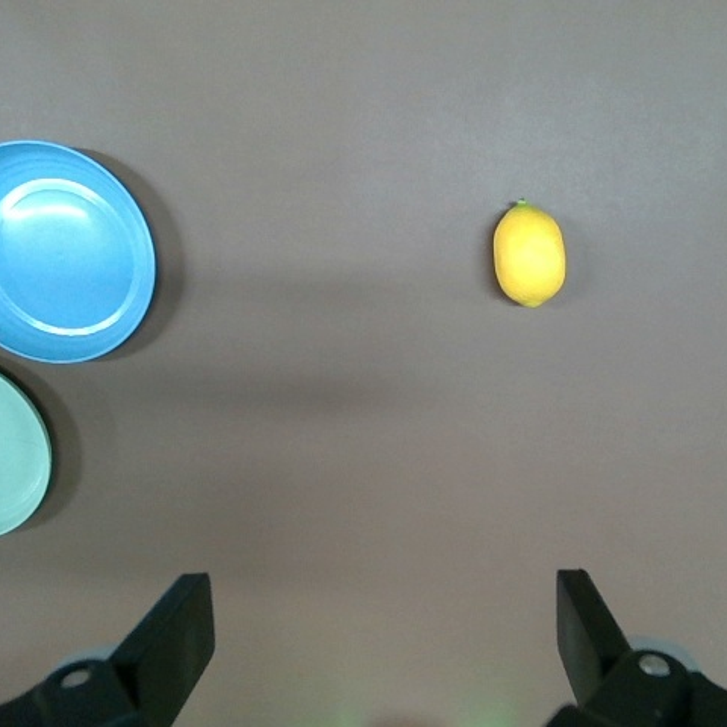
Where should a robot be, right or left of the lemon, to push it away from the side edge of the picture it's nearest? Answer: right
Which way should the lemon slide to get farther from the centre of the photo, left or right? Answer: right
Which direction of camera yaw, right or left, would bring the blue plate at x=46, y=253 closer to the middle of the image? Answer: left
